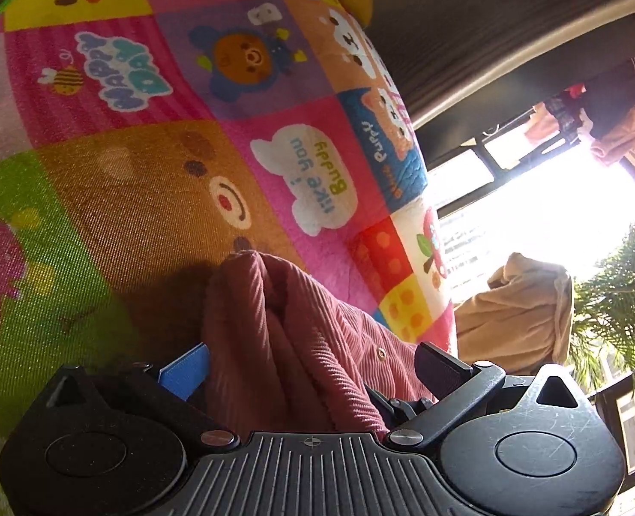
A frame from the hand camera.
Looking through the camera, the spot at pixel [152, 356] is about 14.8 centimetres away.
Measured in 3D, the distance from the spot at pixel [99, 209] to the spot at pixel [156, 232] is 4.1 centimetres.
Measured in 3D, the distance from the spot at pixel [385, 9] to the spot at pixel [152, 356] is 119.0 centimetres.
The spot at pixel [385, 9] appears at a camera distance of 84.2 centimetres.
Seen from the camera, the spot at pixel [83, 110] lies at a depth of 18.9 centimetres.
The spot at pixel [156, 232] appears at a camera distance of 18.7 centimetres.
Between the spot at pixel [571, 296] and the spot at pixel [428, 185], the one that comes first in depth is the spot at pixel [428, 185].
The range from the camera to the spot at pixel [99, 209] is 16.0 centimetres.
